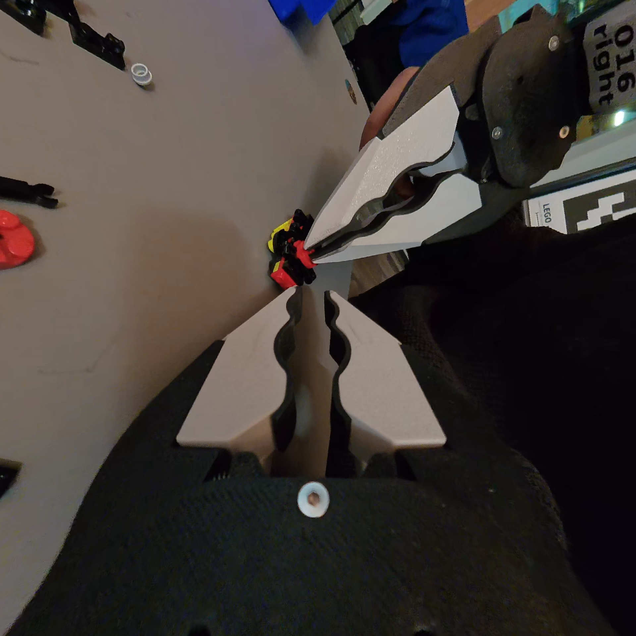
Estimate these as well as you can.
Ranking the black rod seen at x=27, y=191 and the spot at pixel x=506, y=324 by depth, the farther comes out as the spot at pixel x=506, y=324.
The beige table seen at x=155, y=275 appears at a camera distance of 104 mm.
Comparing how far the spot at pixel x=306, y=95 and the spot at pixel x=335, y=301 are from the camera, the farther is the spot at pixel x=306, y=95.
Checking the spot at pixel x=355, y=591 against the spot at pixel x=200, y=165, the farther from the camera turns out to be the spot at pixel x=200, y=165.
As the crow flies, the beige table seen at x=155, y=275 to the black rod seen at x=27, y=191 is 39 mm.
